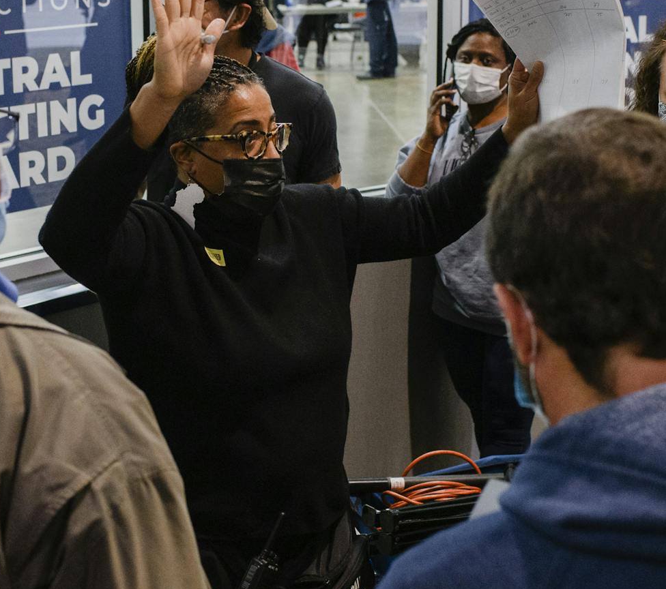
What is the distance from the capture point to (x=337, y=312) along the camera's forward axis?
81.0 inches

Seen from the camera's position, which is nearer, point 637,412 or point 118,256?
point 637,412

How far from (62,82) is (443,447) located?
6.03 feet

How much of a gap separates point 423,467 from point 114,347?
1.93 metres

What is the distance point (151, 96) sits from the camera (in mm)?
1765

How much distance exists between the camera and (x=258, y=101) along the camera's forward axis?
6.78ft

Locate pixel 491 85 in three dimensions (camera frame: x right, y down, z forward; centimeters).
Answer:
(45, -59, 314)

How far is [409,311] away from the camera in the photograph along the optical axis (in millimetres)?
3741

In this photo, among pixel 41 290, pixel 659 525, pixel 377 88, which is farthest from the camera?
pixel 377 88

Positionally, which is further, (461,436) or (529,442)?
(461,436)

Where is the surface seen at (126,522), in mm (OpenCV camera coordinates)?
(-214, 236, 1158)

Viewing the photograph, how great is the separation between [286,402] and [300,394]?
0.10 ft

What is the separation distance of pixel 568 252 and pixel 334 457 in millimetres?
1201

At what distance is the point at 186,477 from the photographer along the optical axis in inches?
77.6

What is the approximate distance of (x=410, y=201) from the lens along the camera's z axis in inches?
88.4

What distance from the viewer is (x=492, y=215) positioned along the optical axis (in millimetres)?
978

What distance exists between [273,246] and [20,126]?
1.17 meters

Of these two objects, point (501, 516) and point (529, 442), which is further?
point (529, 442)

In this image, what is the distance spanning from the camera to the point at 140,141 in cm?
178

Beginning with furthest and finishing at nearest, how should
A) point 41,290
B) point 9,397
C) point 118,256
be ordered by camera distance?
point 41,290 > point 118,256 > point 9,397

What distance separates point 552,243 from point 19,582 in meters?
0.65

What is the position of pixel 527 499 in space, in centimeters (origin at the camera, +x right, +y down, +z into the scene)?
(15, 16, 87)

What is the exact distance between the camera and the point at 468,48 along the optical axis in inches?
126
